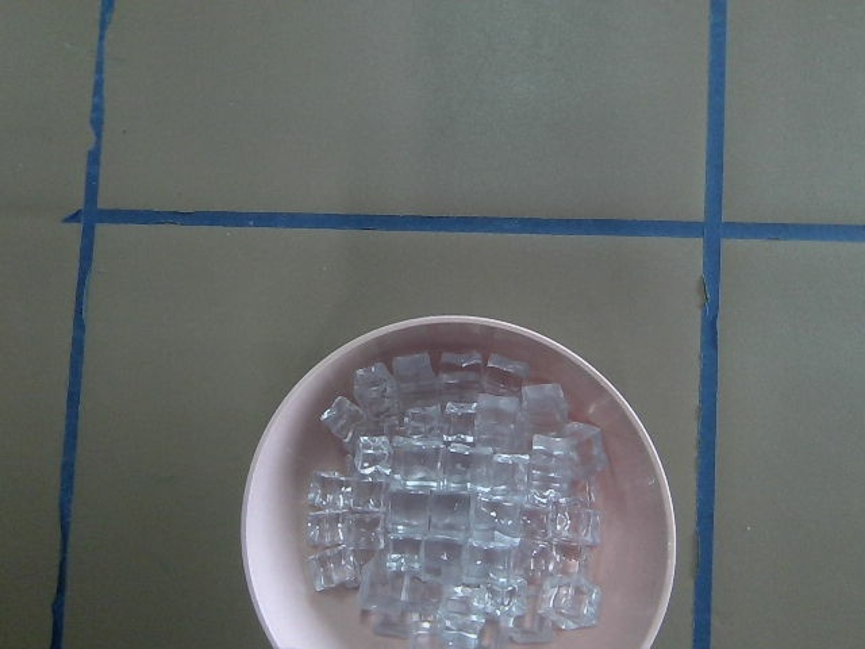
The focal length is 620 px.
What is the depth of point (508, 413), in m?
0.341
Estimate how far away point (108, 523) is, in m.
0.412
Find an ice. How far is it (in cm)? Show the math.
Pixel: (572, 598)
Edges: (543, 597), (599, 606)
Span in pixels = √((599 - 543)² + (606 - 597)²) = 57 px
Real span ≈ 2.9 cm
Depth = focal length × real span / span in pixels = 620 × 2.9 / 57 = 31.5 cm
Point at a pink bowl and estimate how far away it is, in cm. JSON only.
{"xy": [635, 557], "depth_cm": 31.3}
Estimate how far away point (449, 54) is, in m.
0.403
